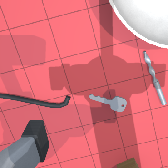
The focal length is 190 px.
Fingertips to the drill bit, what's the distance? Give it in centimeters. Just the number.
13.1
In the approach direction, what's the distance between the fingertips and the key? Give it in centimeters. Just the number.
10.7
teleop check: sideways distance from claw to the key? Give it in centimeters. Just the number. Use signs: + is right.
+0.6
